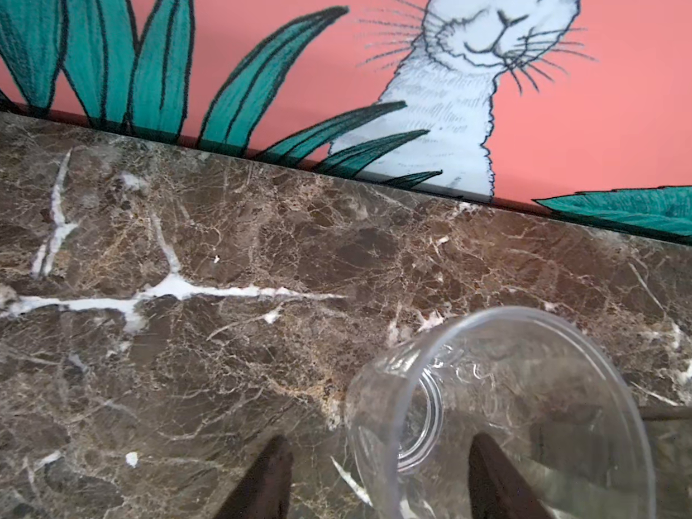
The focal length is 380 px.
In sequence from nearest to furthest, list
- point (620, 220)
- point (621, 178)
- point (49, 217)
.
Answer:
1. point (49, 217)
2. point (621, 178)
3. point (620, 220)

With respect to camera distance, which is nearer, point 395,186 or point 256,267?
point 256,267

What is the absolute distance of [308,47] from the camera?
0.184 meters

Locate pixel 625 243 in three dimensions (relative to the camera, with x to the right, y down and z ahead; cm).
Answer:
(23.6, -1.3, 29.7)

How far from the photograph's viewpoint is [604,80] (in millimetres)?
181

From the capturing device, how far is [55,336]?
21.7cm

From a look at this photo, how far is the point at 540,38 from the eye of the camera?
0.163 meters

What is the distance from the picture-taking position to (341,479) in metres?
0.224

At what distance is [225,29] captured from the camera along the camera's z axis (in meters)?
0.180

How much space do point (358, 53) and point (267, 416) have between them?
0.191m

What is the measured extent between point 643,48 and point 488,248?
0.474 feet

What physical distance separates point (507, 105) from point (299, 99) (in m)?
0.120

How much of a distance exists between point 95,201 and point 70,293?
0.051 m

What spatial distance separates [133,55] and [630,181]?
33.1 centimetres

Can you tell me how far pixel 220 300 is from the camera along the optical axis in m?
0.235

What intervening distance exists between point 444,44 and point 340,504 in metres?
0.236

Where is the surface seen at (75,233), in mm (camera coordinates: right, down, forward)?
(-154, -14, 230)

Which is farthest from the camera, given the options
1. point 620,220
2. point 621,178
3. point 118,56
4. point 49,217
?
point 620,220

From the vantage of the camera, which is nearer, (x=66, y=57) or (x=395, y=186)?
(x=66, y=57)

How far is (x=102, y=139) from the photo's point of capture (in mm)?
244

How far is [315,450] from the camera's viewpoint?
0.739ft

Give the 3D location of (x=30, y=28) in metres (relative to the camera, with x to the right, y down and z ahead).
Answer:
(-0.153, -0.106, 0.192)

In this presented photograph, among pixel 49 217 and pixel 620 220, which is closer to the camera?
pixel 49 217
